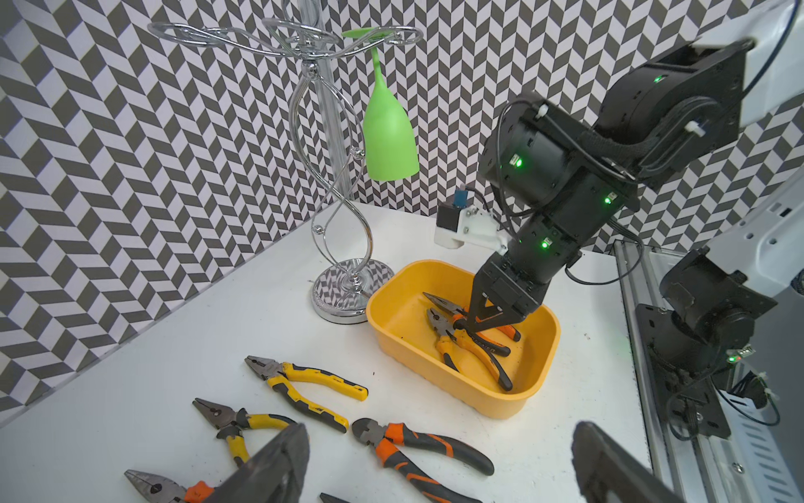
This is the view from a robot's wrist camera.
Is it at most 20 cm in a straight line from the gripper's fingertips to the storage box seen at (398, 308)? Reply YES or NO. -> NO
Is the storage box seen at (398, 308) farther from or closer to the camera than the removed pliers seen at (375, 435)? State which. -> farther
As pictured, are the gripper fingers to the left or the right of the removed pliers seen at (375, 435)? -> right
